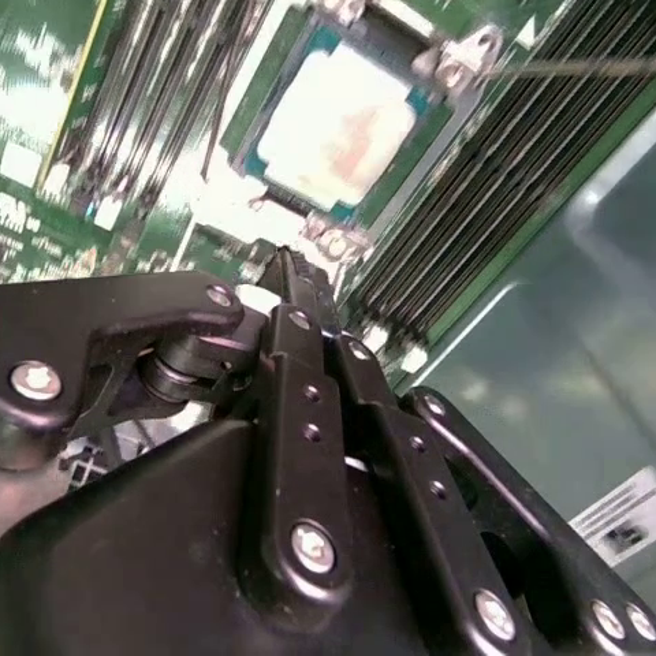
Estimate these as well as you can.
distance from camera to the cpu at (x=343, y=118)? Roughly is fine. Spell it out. One hundred eighty-one millimetres
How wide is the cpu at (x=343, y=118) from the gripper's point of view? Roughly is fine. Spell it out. Forty-four millimetres
